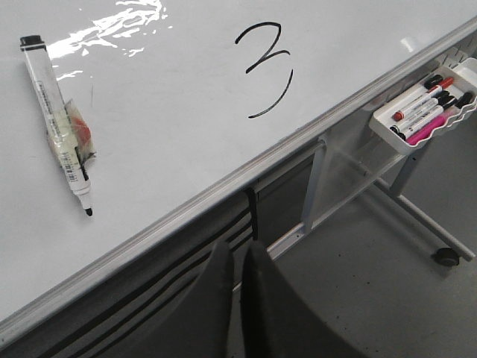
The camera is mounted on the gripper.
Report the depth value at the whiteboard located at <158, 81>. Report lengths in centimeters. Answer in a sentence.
The whiteboard located at <158, 81> sits 31.4 centimeters from the camera.
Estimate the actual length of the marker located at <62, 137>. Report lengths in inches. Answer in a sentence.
The maximum extent of the marker located at <62, 137> is roughly 5.4 inches.
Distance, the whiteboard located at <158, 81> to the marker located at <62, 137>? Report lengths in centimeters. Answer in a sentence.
The whiteboard located at <158, 81> and the marker located at <62, 137> sit about 9.1 centimeters from each other.
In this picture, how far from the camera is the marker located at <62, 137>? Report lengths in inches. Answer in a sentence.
From the viewpoint of this photo, the marker located at <62, 137> is 10.4 inches away.
